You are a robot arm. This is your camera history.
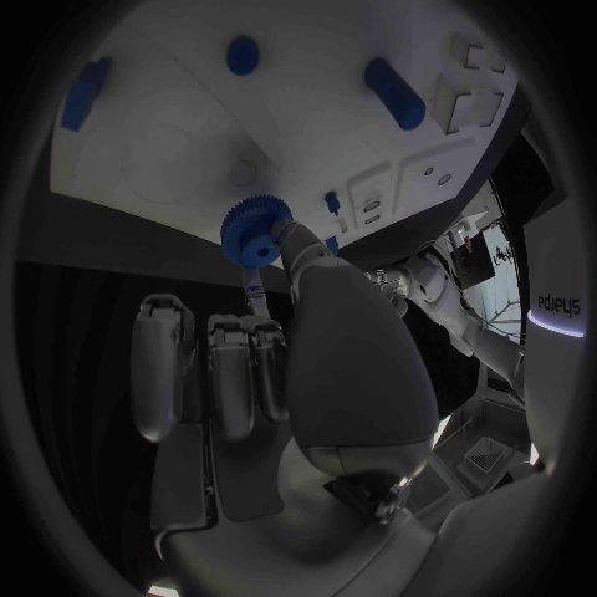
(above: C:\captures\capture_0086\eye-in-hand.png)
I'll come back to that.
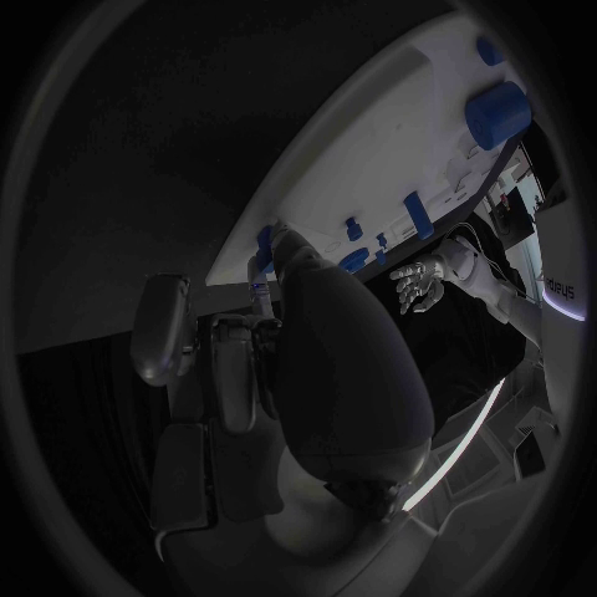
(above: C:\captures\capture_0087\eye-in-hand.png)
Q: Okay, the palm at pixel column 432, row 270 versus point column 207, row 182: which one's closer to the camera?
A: Point column 207, row 182
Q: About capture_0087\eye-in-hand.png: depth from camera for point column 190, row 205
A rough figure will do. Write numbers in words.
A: Nine centimetres
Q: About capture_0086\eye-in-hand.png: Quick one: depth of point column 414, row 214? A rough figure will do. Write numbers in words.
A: Twenty-six centimetres
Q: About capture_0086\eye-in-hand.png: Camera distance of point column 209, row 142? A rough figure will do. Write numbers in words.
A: Eight centimetres
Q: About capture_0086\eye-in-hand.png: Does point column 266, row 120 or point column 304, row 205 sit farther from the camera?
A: Point column 304, row 205
